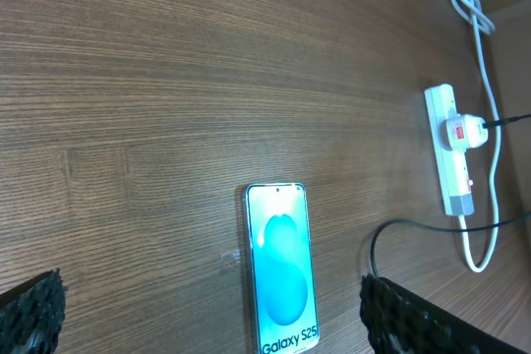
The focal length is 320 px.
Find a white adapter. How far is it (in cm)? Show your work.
Location: (459, 133)
Opposite edges: (451, 85), (472, 212)
Apparent span = √((472 - 451)² + (212 - 85)²) = 129 px
Real span ≈ 19.8 cm
Distance from the camera = focal length × real span / apparent span = 320 × 19.8 / 129 = 49.1 cm
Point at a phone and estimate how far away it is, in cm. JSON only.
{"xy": [284, 321], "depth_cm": 26.4}
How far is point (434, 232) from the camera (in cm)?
45.3
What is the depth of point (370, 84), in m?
0.408
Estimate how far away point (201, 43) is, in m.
0.266
